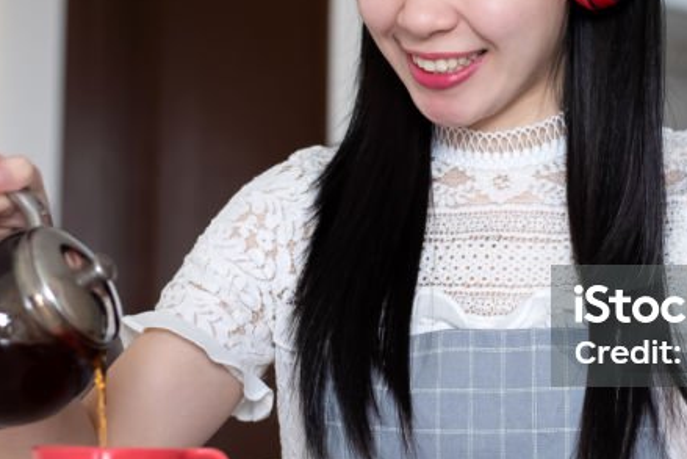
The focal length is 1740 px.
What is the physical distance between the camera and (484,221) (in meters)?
1.47

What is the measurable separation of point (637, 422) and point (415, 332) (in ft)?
0.66

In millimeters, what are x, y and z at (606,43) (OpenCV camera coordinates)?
(219, -155, 1436)

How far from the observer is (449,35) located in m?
1.29

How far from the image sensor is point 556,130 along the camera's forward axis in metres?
1.48

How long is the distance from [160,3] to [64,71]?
23cm

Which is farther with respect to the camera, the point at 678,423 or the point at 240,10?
the point at 240,10

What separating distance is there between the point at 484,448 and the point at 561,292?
0.15 metres

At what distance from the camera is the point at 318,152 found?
159 cm

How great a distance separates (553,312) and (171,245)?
2044 mm

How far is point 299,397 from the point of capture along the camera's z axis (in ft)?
4.69

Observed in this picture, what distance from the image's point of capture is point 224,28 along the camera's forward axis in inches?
130

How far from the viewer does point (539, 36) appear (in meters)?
1.32

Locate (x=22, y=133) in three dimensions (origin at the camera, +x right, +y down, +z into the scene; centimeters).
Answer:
(-63, -19, 344)

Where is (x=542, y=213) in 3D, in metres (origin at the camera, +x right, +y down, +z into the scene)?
(0.17, -0.01, 1.46)

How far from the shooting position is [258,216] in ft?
4.99

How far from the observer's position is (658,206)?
1405 mm

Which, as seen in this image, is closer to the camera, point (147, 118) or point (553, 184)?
point (553, 184)

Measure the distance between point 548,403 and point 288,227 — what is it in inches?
11.8

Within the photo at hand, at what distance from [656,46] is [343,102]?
4.48 ft
